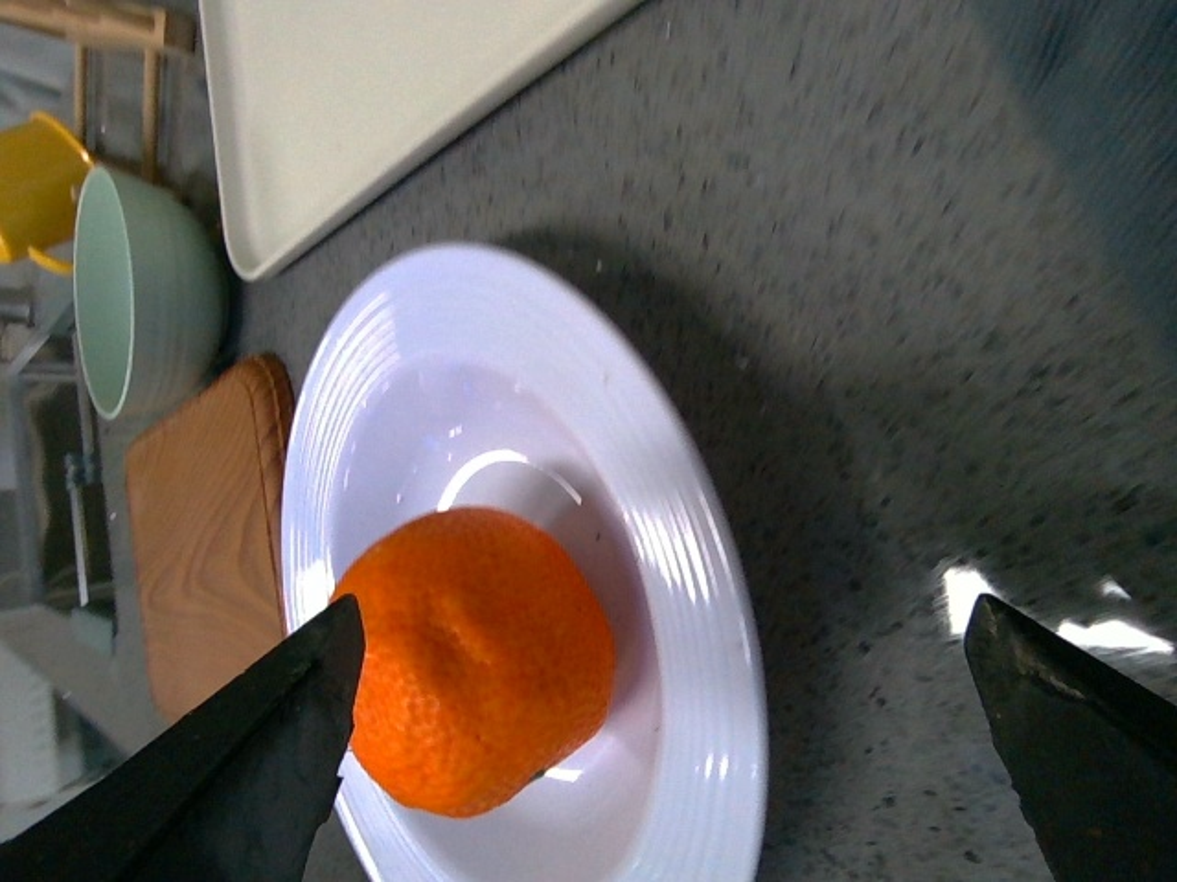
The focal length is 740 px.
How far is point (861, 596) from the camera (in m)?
0.154
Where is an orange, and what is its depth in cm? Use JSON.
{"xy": [488, 656], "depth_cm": 16.5}
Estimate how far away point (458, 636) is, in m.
0.166
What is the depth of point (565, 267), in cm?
21.4
